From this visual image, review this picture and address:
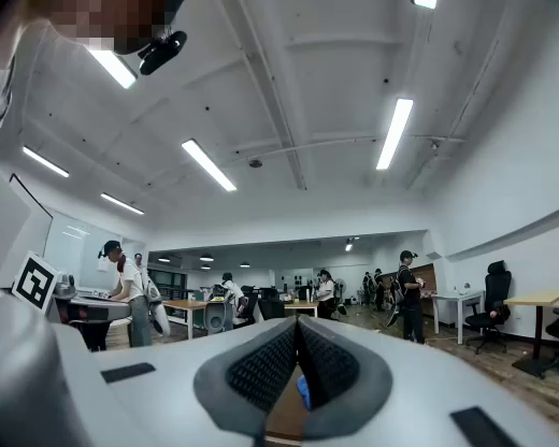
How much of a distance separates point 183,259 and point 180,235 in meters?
1.273

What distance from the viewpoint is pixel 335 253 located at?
17.212ft

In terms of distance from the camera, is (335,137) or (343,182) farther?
(343,182)

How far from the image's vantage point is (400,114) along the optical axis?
131.6 cm

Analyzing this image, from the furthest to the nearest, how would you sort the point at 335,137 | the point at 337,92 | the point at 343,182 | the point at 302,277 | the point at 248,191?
the point at 302,277 → the point at 248,191 → the point at 343,182 → the point at 335,137 → the point at 337,92

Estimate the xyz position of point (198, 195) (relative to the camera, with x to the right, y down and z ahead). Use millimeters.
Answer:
(-2183, -780, 4213)

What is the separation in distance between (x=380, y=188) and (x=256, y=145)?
272.3 centimetres

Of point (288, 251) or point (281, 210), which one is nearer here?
point (281, 210)

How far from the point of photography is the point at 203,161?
2.184 meters

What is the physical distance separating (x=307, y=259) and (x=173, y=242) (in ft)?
13.745

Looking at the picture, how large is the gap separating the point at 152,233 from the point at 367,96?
247.04 inches

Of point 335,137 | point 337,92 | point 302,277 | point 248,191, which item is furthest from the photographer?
point 302,277

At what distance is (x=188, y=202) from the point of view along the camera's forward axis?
4550 mm

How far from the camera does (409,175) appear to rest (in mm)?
2811

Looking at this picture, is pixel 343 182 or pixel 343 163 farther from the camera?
pixel 343 182

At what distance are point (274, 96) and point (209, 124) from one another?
1176mm

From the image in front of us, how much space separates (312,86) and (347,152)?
54.26 inches

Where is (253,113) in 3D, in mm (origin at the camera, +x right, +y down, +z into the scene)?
(-423, -1646, 2220)

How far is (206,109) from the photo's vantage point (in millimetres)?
2118

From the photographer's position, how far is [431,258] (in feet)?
8.375

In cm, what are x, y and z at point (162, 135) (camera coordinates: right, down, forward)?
(-210.4, -157.9, 247.9)

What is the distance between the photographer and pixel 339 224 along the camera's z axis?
3.191 meters

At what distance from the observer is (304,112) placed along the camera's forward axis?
2.103 metres
